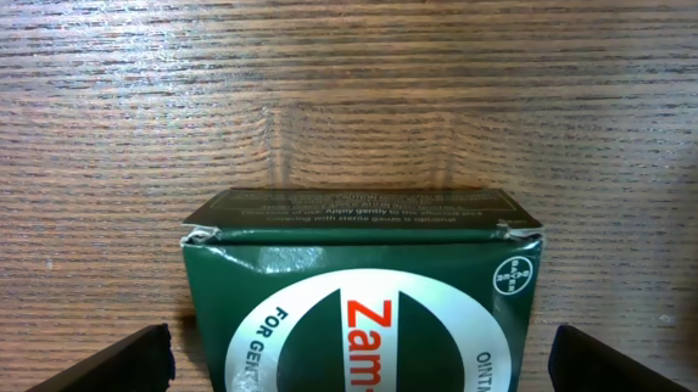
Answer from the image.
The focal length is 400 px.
- Find the green box. Give the pixel, then the depth in millimeters.
- <363, 314>, 71 millimetres
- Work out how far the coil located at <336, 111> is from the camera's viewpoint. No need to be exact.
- I can't spot any coil.
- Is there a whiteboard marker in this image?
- nope
